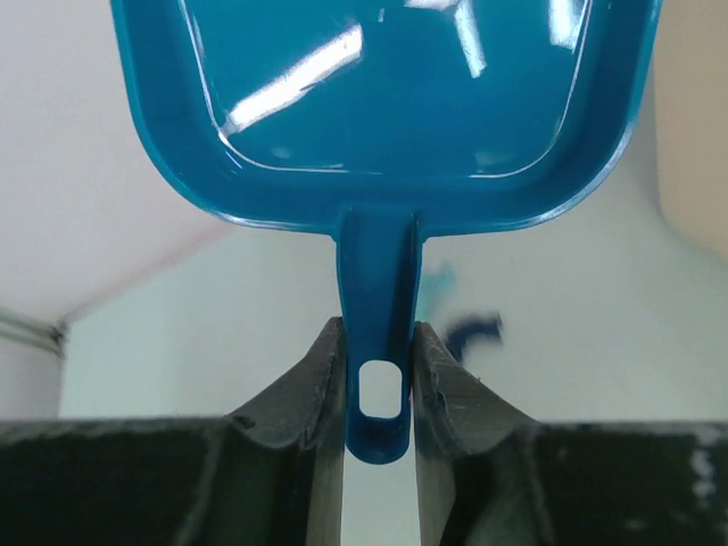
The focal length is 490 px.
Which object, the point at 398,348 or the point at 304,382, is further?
the point at 398,348

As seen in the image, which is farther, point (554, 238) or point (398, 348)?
point (554, 238)

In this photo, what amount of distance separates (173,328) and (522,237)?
45.8cm

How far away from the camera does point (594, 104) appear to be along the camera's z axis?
12.5 cm

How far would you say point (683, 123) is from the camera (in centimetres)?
28.8

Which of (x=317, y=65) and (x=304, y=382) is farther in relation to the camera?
(x=317, y=65)

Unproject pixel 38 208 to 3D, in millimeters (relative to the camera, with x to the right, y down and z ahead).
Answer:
(-391, -77, 606)

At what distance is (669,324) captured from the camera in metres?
0.39

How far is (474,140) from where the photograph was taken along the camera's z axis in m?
0.13

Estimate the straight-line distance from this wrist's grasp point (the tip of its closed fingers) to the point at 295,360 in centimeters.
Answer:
41.0

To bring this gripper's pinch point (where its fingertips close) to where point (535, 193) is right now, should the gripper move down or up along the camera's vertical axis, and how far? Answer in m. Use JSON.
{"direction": "up", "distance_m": 0.040}

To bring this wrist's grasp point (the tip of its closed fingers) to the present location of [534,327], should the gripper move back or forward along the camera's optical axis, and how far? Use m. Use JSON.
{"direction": "forward", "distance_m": 0.287}

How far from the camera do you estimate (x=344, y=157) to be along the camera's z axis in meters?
0.14

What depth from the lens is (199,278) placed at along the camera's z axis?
676 millimetres

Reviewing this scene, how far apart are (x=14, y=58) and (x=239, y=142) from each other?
46.4 centimetres

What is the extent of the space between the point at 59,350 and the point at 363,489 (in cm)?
60.0

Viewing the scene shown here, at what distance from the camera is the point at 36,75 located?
0.48m

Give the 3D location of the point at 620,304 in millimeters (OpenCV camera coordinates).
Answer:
(222, 27, 410)

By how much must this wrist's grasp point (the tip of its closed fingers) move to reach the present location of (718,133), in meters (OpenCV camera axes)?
(0.199, -0.099, 0.121)

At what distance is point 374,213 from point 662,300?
37.0cm

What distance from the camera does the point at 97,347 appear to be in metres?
0.71

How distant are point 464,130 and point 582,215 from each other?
37.6cm

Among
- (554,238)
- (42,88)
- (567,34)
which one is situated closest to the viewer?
(567,34)

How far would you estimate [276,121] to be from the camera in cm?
13.7

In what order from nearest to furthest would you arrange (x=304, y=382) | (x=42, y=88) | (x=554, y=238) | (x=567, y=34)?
(x=304, y=382)
(x=567, y=34)
(x=554, y=238)
(x=42, y=88)

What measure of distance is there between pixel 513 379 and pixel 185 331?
422 millimetres

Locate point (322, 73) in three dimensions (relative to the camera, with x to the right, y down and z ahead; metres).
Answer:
(-0.011, -0.054, 0.132)
